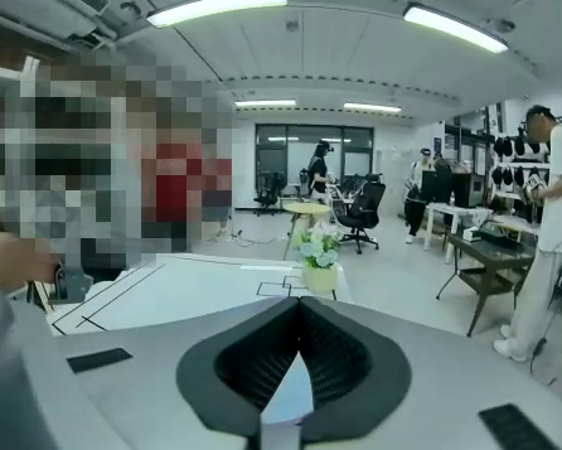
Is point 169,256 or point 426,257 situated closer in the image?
point 169,256

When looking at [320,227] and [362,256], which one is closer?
[320,227]

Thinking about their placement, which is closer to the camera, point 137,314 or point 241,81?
point 137,314

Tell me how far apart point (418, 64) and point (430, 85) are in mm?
788

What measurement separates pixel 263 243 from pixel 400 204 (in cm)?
397.4

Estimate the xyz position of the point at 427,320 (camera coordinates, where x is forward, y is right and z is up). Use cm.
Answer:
(127.3, 120.1, -84.3)

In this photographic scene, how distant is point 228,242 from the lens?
3.12m

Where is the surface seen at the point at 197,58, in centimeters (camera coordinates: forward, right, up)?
(214.0, -132.1, 242.3)

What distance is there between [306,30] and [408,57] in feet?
4.95

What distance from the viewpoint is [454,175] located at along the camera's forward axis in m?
1.97

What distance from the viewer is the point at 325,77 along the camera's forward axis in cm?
275.5

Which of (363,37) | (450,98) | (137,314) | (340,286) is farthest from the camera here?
(450,98)

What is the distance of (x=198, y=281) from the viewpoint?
60.9 cm

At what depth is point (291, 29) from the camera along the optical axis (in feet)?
5.13

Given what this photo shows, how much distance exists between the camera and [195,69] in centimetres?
244.3

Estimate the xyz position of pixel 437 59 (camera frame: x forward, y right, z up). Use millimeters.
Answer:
(1557, 2163, 2269)

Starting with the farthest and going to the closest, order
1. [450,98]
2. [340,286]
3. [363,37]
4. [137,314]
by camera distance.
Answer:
1. [450,98]
2. [363,37]
3. [340,286]
4. [137,314]

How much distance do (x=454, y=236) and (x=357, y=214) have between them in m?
1.56

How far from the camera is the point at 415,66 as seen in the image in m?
1.88

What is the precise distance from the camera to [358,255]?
2.58m

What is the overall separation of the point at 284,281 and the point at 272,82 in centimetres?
360.8

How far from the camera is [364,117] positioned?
14.231 ft

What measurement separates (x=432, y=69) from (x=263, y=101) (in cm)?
308.0
